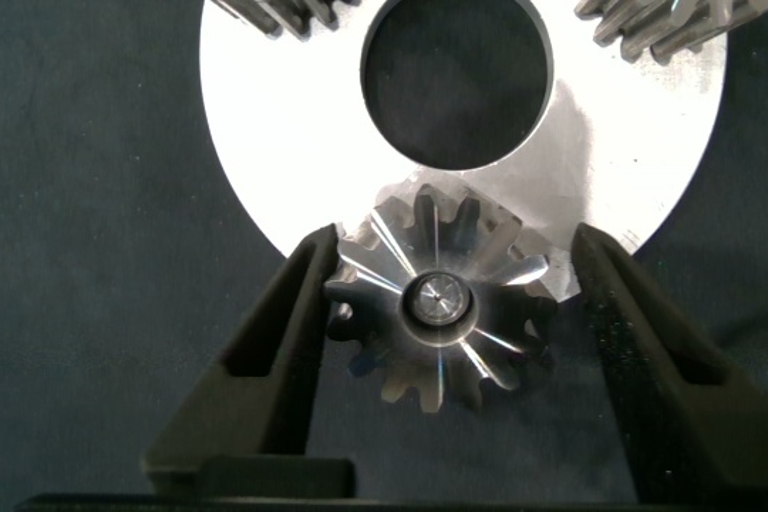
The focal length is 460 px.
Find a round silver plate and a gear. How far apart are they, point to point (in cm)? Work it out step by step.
Round silver plate: at (600, 168), depth ≈ 12.1 cm
Gear: at (435, 289), depth ≈ 10.3 cm
Difference in the image plane ≈ 5.4 cm
Depth difference = 12.1 - 10.3 = 1.8 cm
Distance = √(difference in the image plane² + depth difference²) = √(5.4² + 1.8²) = 5.7 cm
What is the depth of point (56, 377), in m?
0.148
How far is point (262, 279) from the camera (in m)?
0.139
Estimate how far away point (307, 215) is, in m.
0.126
